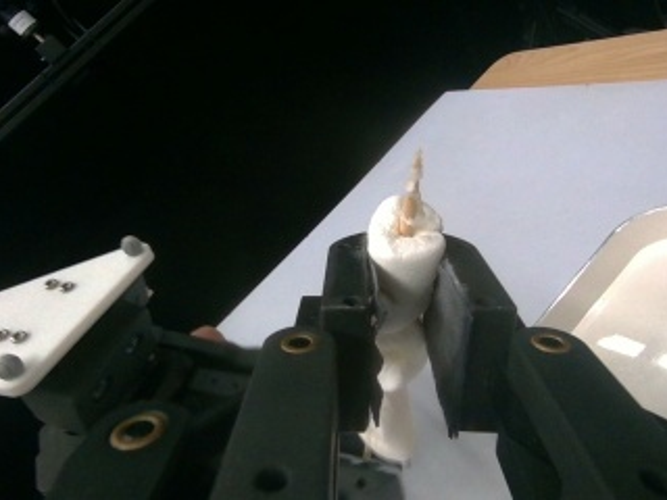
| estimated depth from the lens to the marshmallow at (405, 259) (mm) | 90 |
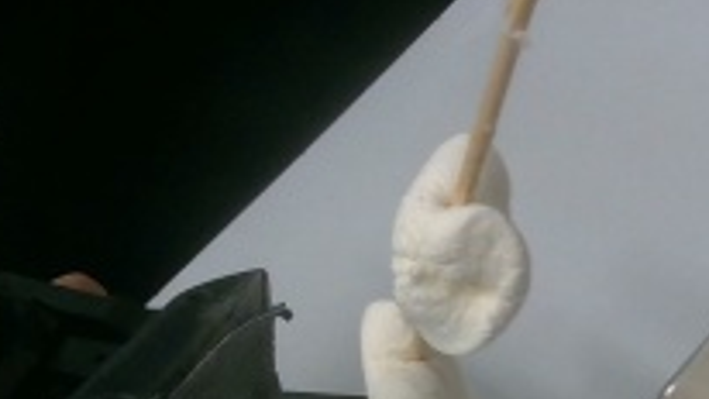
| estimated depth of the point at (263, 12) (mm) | 1040 |
